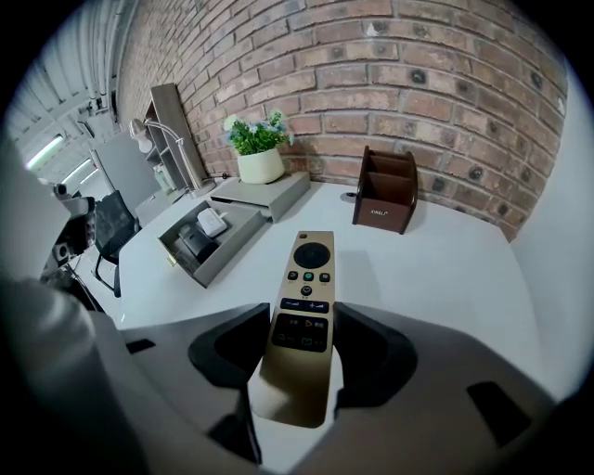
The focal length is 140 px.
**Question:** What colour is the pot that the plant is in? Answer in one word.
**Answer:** White

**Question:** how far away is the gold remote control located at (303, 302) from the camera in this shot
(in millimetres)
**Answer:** 95 millimeters

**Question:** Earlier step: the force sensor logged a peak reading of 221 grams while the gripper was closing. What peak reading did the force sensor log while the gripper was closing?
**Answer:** The force sensor logged a peak reading of 221 grams.

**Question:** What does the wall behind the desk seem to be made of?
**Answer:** The wall appears to be made of bricks.

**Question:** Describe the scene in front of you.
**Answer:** Your gripper is at a white desk, with a gold remote control between its jaws. On the desk are a potted plant on a grey storage box with an open drawer, a brown compartment organizer and a lamp. An office chair stands off to the left.

